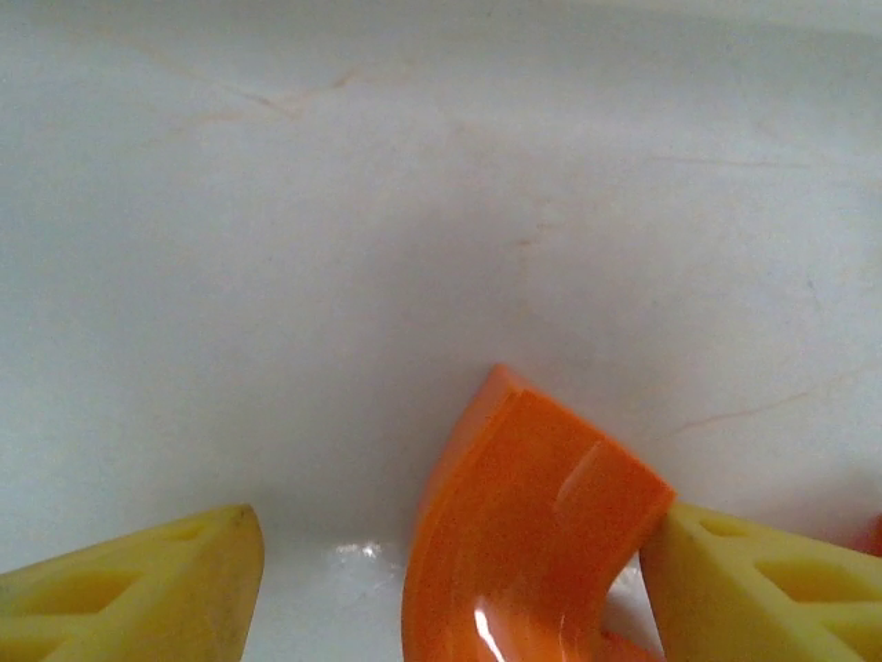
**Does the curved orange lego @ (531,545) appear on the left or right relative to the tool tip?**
From what I can see, right.

